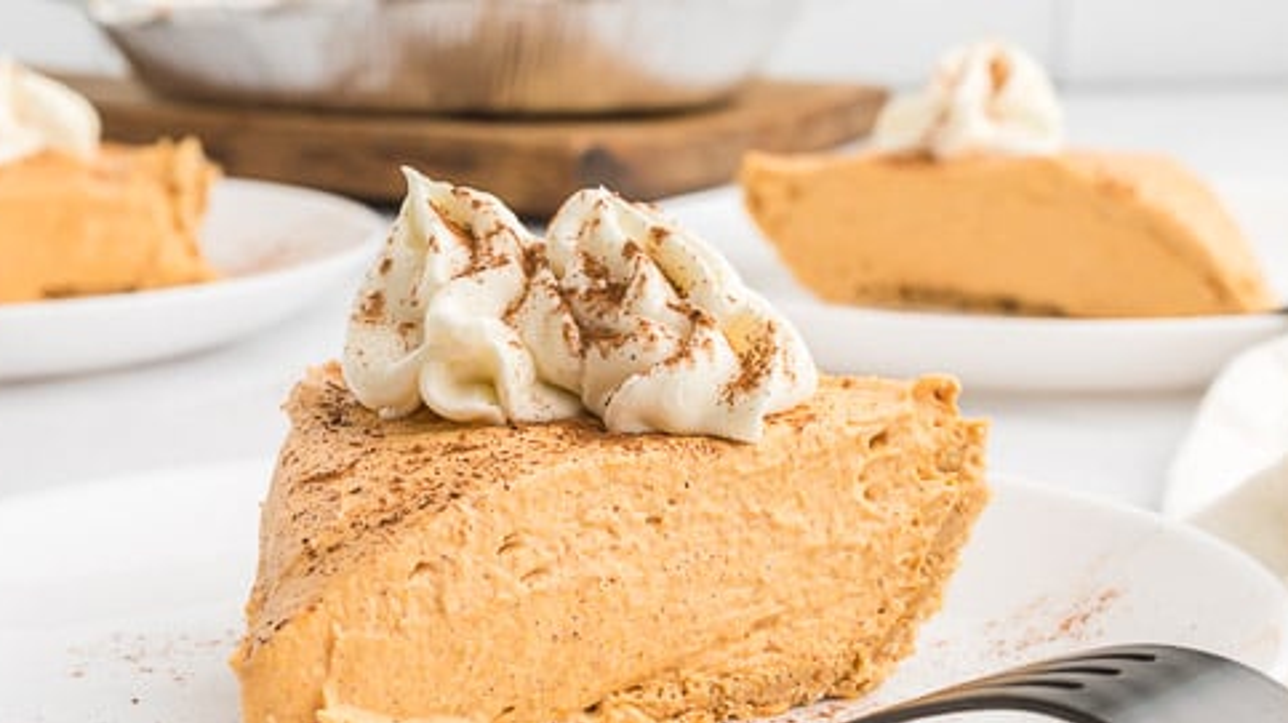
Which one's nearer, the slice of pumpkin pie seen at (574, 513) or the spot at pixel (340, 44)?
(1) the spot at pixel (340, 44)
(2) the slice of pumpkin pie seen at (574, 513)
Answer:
2
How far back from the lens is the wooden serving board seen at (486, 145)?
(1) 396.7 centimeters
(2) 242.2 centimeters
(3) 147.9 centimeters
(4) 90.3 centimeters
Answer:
4
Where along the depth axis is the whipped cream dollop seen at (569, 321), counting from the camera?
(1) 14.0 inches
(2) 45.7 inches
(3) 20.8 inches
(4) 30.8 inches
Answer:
3
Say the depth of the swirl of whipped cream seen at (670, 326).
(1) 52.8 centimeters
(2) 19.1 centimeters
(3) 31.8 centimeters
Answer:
1
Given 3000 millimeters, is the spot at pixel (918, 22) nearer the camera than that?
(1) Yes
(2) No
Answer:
1
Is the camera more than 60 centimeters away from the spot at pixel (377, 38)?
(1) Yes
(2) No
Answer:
1
